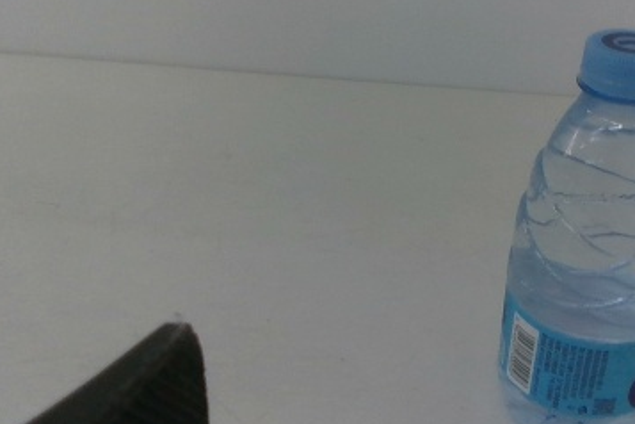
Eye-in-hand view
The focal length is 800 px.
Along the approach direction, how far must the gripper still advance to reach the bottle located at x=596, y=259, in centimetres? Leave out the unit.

14

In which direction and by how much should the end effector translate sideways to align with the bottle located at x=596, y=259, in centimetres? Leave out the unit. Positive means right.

6

